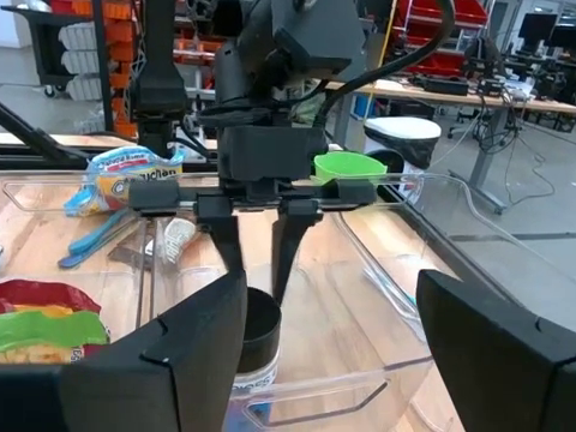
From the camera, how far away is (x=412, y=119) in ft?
7.717

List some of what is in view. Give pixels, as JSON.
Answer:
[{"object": "jar", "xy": [250, 330]}]

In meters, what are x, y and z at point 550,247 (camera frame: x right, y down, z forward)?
(1.647, 0.200, 2.390)

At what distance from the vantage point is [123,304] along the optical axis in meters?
0.363

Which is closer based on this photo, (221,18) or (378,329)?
(221,18)

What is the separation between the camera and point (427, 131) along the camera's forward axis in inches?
86.05

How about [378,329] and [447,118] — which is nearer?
[378,329]

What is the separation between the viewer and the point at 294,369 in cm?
31.5

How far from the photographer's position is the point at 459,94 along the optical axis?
2.406m

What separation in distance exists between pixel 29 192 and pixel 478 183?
3123 millimetres

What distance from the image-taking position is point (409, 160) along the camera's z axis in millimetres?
2131

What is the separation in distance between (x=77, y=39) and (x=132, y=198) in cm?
258.6

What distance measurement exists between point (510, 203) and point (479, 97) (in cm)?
100.5

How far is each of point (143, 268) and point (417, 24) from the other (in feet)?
14.590

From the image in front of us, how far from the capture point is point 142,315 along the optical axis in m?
0.353

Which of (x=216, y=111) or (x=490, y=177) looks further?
(x=490, y=177)

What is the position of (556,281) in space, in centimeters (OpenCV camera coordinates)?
(140.9, 34.3, 199.6)

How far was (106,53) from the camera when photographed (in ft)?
7.853
